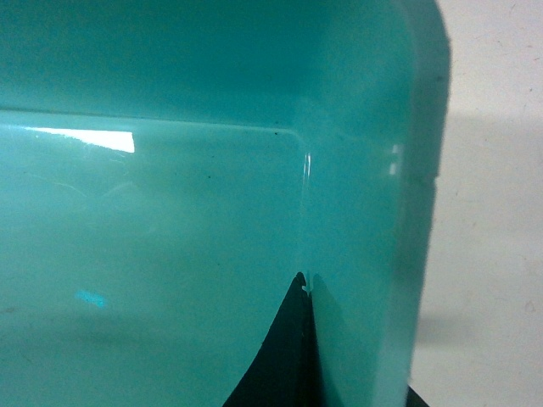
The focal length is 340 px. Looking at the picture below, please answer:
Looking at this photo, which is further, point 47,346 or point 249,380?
point 47,346

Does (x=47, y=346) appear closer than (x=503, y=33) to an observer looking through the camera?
No

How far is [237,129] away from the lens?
0.133 metres

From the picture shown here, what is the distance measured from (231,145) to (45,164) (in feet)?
0.248

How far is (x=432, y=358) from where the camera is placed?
0.477 ft

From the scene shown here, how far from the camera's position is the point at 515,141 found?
0.420 ft

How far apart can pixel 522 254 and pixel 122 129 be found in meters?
0.168

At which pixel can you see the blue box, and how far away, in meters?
(170, 220), 0.139 meters

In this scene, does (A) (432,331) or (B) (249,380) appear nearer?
(B) (249,380)

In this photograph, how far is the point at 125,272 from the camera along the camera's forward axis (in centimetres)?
14.3

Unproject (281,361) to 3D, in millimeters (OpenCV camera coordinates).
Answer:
(1, 30, 67)

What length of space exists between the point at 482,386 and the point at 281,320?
12.3 centimetres

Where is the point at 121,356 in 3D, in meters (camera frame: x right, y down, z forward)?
(-0.069, 0.065, 0.149)

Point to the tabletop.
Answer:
(492, 255)

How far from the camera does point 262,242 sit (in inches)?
5.43

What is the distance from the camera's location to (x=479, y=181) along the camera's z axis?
13.2cm

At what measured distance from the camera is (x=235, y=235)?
13.8 centimetres

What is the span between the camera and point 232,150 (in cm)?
13.4

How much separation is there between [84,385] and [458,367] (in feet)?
0.544
